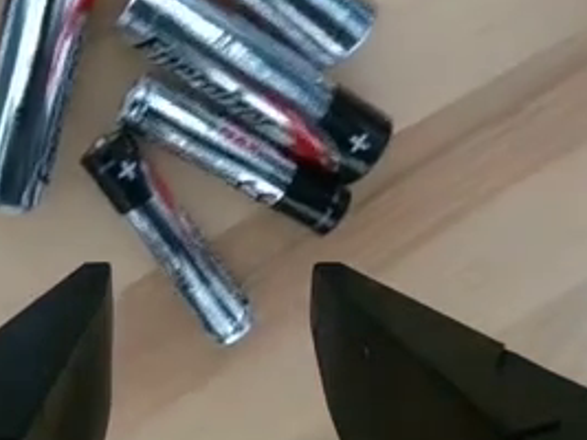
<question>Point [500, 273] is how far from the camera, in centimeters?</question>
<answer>Approx. 15.1 cm</answer>
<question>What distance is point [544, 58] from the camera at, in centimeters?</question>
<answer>Approx. 13.9 cm</answer>
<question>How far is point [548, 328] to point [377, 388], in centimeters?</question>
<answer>Approx. 8.1 cm</answer>
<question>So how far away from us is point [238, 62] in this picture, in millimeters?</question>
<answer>Approx. 115 mm</answer>
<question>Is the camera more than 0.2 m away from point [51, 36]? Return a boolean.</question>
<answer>False</answer>
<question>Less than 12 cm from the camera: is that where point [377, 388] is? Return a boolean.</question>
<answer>True</answer>
